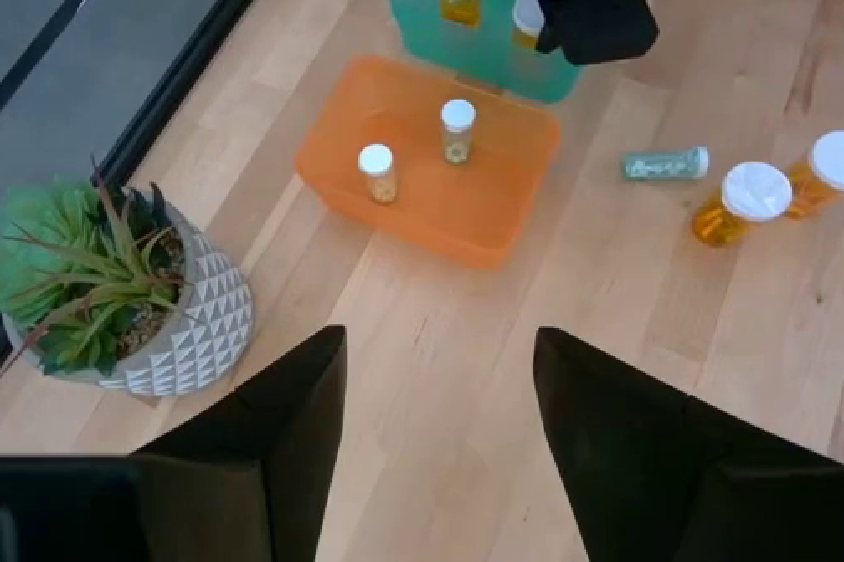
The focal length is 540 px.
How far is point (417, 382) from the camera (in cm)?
43.1
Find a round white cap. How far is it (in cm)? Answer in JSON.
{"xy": [458, 111], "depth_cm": 43.7}
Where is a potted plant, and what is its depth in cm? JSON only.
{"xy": [111, 286], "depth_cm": 30.8}
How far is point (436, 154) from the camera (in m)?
0.497
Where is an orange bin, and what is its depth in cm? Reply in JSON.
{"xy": [458, 211], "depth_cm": 47.6}
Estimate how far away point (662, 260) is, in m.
0.446
